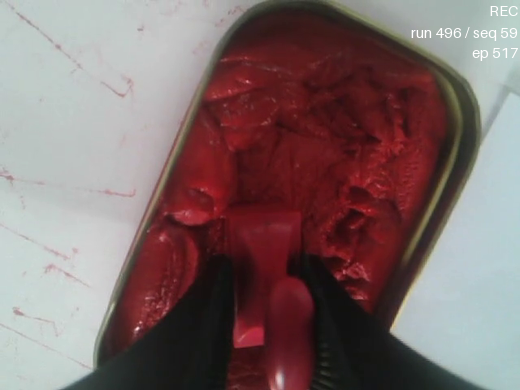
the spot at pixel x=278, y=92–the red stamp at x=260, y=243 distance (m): 0.049
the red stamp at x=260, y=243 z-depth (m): 0.108
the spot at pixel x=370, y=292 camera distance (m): 0.144
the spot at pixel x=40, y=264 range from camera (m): 0.130
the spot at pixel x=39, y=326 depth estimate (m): 0.134
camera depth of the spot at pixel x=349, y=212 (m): 0.138
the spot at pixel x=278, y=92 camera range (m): 0.126
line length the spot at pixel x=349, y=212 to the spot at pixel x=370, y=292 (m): 0.031
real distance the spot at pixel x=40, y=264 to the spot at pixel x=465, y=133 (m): 0.152
